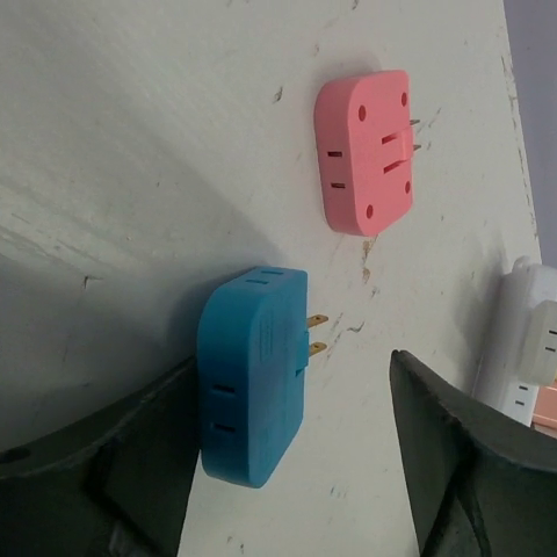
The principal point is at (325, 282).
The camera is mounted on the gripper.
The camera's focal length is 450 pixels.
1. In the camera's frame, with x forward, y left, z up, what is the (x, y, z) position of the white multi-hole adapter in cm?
(34.4, -14.9, -6.1)
